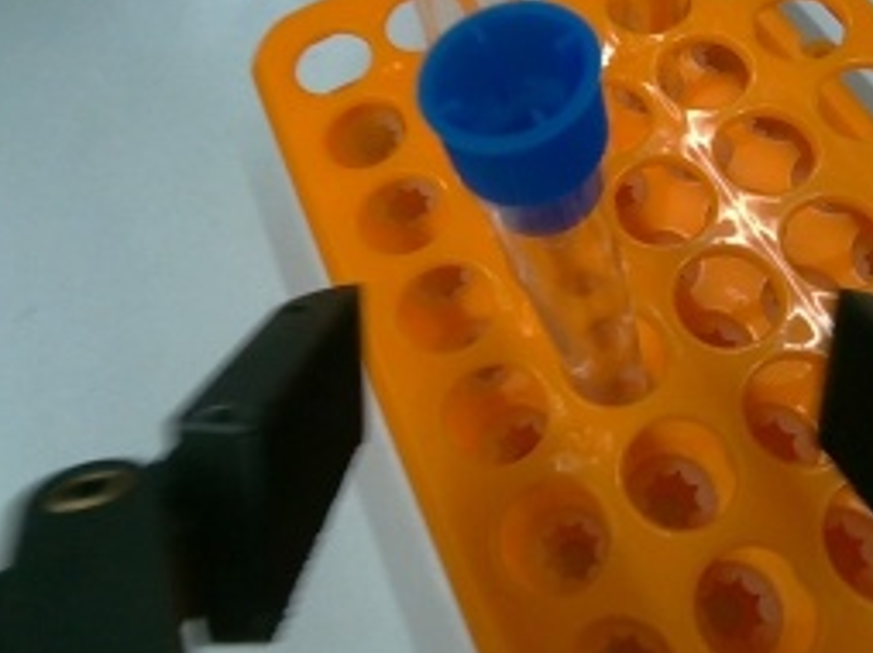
[request] How about the blue cap, does it exceed 3 cm across?
[reply] no
[request] How far is it from the blue cap at [510, 101] over to the orange rack at [668, 551], in cm? No need to be exact.
[reply] 8
[request] How far is the orange rack from where the picture was taken, in cm? No need to be exact.
[reply] 12
[request] Compute the depth of the blue cap in camera coordinates. (Unit: cm) No need to be exact.
[reply] 6
